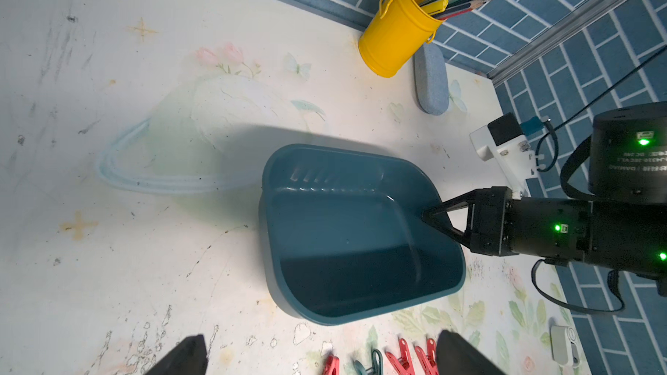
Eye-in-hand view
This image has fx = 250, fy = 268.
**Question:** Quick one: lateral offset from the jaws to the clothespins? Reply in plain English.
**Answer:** It comes to 0.105 m to the right.

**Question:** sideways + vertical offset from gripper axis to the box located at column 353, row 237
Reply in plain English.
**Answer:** It's 0.041 m to the right and 0.102 m down.

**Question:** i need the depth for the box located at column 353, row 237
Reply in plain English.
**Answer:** 0.318 m, roughly.

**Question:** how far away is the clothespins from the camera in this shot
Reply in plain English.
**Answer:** Around 0.315 m.

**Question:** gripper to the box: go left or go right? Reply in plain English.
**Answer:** Confirmed: right.

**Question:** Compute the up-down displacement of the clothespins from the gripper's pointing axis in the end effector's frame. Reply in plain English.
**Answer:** You need 0.236 m down.

